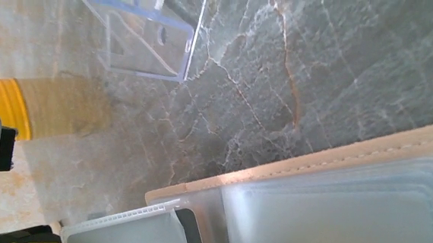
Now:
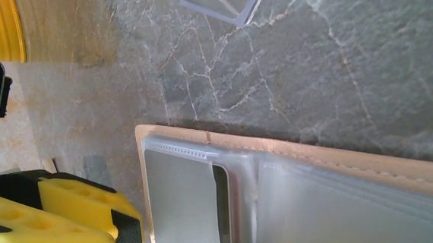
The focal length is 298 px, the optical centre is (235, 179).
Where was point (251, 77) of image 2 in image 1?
[194, 113]
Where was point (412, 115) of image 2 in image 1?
[279, 116]
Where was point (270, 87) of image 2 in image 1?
[206, 118]
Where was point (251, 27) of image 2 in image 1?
[188, 81]
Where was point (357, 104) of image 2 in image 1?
[252, 116]
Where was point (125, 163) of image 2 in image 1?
[121, 204]
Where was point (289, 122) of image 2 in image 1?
[220, 138]
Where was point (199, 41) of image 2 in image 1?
[159, 96]
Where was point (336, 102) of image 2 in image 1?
[241, 118]
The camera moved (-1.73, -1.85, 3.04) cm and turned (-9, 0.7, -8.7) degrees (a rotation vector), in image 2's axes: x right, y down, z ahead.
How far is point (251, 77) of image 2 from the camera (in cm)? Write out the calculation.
Same point in image 1: (194, 113)
Lens distortion: small
With the camera's turn undone = (194, 113) rotated by (9, -0.7, 8.7) degrees = (203, 56)
Disparity in x = 203 − 251 = -48 px
Pixels from centre = 203 − 235 = -32 px
Depth = (focal length × move right − pixels from centre × move ahead) / disparity = (298 × (-1.73) − (-32) × 3.04) / (-48) = (-515.54 − (-97.28)) / (-48) = -418.26 / (-48) = 8.7 cm
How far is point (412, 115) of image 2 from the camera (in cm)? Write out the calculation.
Same point in image 1: (279, 116)
Lens distortion: small
With the camera's turn undone = (279, 116) rotated by (9, -0.7, 8.7) degrees = (290, 73)
Disparity in x = 290 − 412 = -122 px
Pixels from centre = 290 − 235 = 55 px
Depth = (focal length × move right − pixels from centre × move ahead) / disparity = (298 × (-1.73) − 55 × 3.04) / (-122) = (-515.54 − 167.2) / (-122) = -682.74 / (-122) = 5.6 cm
